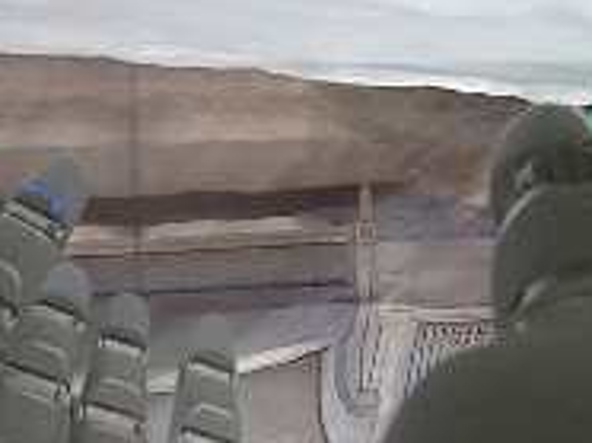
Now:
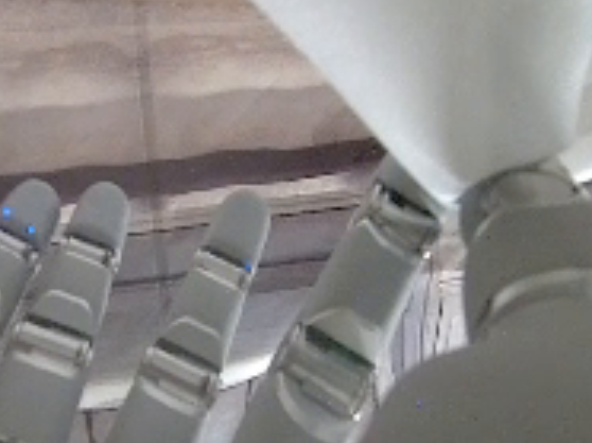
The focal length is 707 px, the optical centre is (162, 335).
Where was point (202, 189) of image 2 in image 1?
[177, 221]
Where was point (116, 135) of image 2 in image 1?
[106, 172]
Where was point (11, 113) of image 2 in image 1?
[20, 150]
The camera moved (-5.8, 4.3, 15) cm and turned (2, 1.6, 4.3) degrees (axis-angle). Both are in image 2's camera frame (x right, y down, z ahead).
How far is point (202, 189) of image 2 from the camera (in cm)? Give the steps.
Same point in image 1: (177, 221)
Lens distortion: small, but non-square pixels can throw off triangulation
Estimated depth ≈ 75.9 cm
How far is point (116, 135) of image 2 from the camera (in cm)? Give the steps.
Same point in image 1: (106, 172)
Lens distortion: small, but non-square pixels can throw off triangulation
Estimated depth ≈ 72.8 cm
